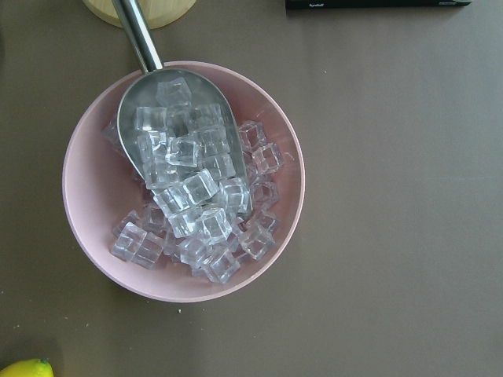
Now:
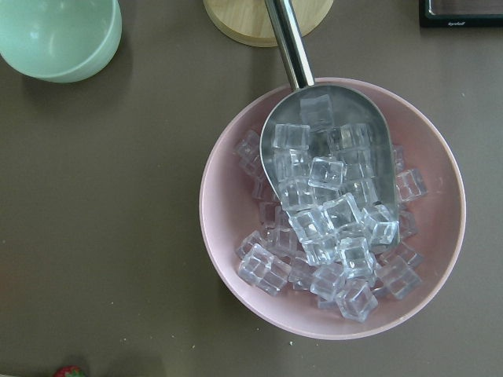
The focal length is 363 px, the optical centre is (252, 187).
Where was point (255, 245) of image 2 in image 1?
[128, 224]
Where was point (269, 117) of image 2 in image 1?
[124, 101]
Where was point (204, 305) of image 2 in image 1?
[95, 285]
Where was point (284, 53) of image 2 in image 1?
[131, 38]
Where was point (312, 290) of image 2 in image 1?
[182, 261]
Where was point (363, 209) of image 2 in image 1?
[219, 183]
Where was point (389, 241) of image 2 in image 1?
[244, 210]
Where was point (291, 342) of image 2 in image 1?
[179, 310]
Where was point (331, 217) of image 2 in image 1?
[191, 192]
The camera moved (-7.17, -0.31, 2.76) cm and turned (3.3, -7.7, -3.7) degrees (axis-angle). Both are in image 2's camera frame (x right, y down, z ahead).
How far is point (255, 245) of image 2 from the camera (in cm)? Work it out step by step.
Match in image 1: (128, 224)
Lens distortion: small
With the camera's turn undone = (128, 224) rotated by (-3.3, 7.7, 3.7) degrees = (177, 237)
Shift in x = 177 − 255 = -78 px
Pixels from centre = 177 − 252 = -75 px
Depth = (focal length × move right − pixels from centre × move ahead) ÷ shift = (363 × (-7.17) − (-75) × 2.76) ÷ (-78) = (-2602.71 − (-207)) ÷ (-78) = -2395.71 ÷ (-78) = 30.7 cm
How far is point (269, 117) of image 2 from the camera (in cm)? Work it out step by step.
Match in image 1: (124, 101)
Lens distortion: small
With the camera's turn undone = (124, 101) rotated by (-3.3, 7.7, 3.7) degrees = (183, 119)
Shift in x = 183 − 269 = -86 px
Pixels from centre = 183 − 252 = -69 px
Depth = (focal length × move right − pixels from centre × move ahead) ÷ shift = (363 × (-7.17) − (-69) × 2.76) ÷ (-86) = (-2602.71 − (-190.44)) ÷ (-86) = -2412.27 ÷ (-86) = 28.0 cm
